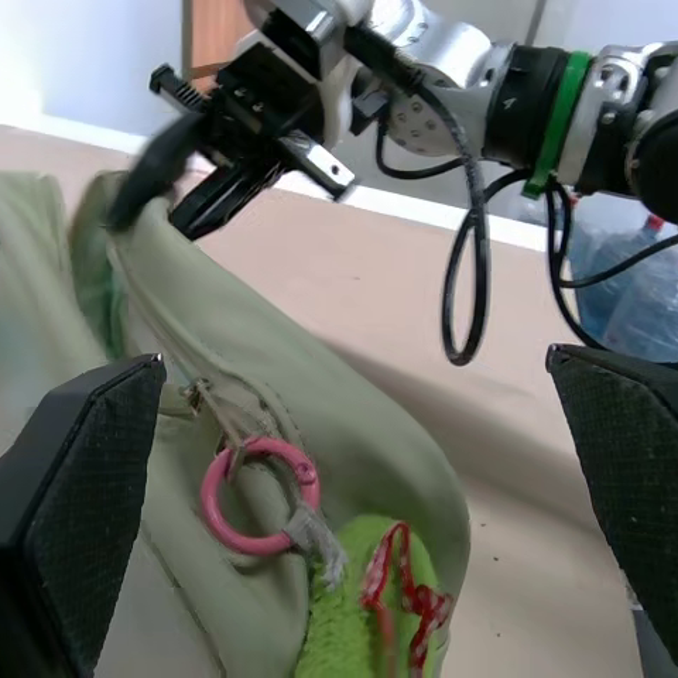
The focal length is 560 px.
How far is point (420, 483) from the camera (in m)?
0.17
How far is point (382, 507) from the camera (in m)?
0.17
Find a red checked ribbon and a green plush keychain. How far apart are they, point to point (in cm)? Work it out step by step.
Red checked ribbon: pixel (424, 601), depth ≈ 14.8 cm
Green plush keychain: pixel (373, 622), depth ≈ 14.3 cm
Difference across the image ≈ 1.4 cm
Depth difference = 14.8 - 14.3 = 0.5 cm
Straight-line distance = √(difference across the image² + depth difference²) = √(1.4² + 0.5²) = 1.5 cm
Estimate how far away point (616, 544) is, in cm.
8.2
